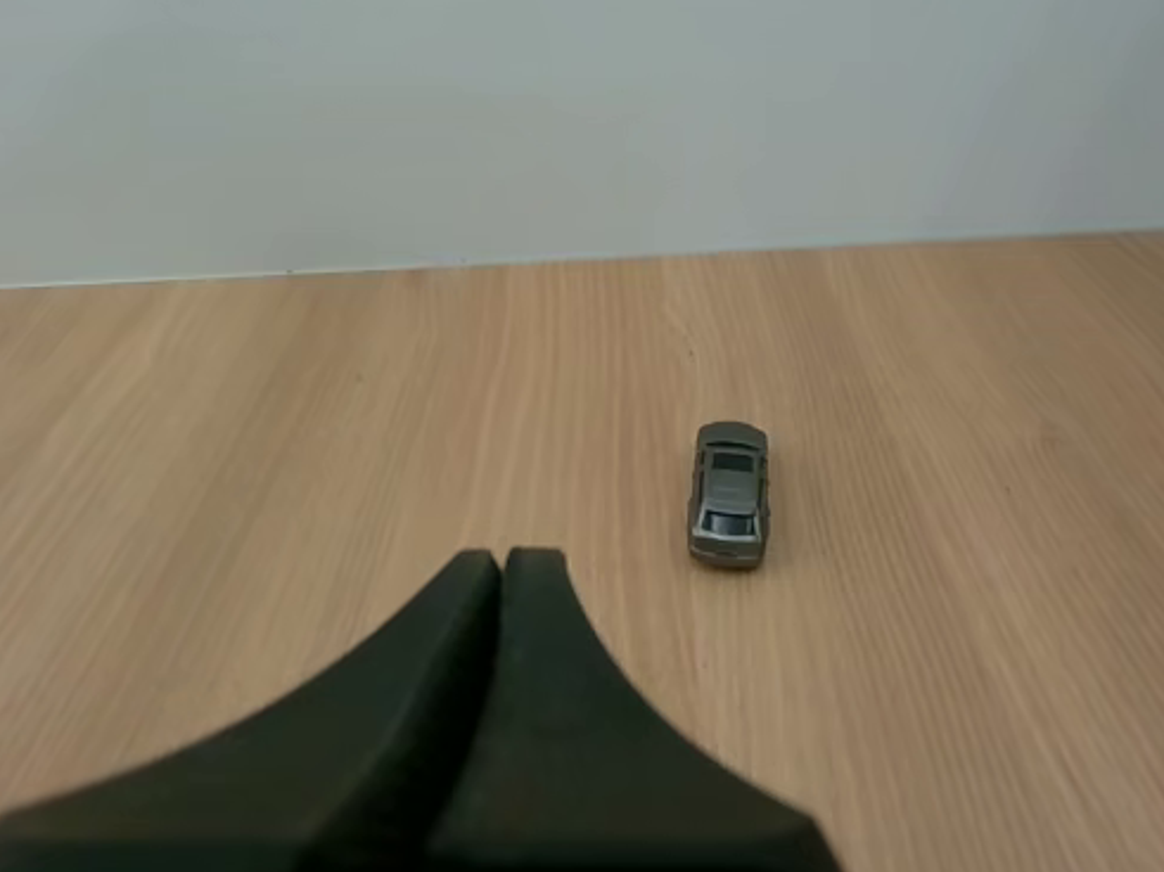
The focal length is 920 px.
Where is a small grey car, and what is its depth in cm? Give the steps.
Location: (728, 503)
Edge pixels: (691, 495), (766, 495)
Size in pixels = 766 − 691 = 75 px
Real size ≈ 2.5 cm
Distance from the camera = focal length × real size / size in pixels = 920 × 2.5 / 75 = 30.7 cm
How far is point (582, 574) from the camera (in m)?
0.299
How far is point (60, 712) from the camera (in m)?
0.266
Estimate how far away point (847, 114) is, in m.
0.450
